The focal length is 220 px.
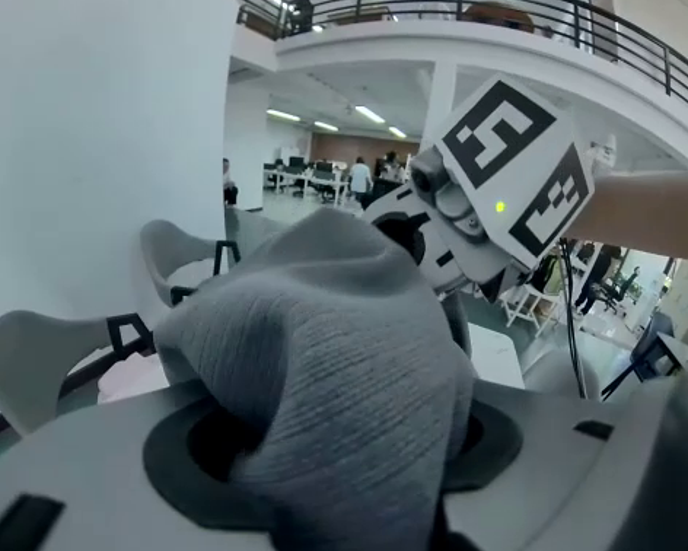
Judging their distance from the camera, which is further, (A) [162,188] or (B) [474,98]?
(A) [162,188]

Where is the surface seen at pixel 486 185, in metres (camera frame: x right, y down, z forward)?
(0.075, -0.046, 0.098)

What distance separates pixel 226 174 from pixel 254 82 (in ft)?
6.058

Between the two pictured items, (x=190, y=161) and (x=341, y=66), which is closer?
(x=190, y=161)

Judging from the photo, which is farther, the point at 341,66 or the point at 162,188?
the point at 341,66

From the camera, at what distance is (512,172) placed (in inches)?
3.50

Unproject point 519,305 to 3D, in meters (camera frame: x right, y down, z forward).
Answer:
(1.625, 0.302, 1.748)

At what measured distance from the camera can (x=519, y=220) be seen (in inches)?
3.54

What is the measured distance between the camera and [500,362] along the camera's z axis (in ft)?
1.593

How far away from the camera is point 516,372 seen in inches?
18.00

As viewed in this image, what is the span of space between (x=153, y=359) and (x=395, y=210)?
0.829 m

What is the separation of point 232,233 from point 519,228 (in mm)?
3214

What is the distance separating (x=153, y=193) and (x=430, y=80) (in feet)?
10.786

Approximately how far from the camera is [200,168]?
982mm

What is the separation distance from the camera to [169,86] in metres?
0.622

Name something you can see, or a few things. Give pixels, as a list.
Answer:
- grey garment (324, 363)

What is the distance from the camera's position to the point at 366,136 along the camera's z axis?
4482 mm

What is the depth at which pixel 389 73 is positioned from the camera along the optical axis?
2.271m
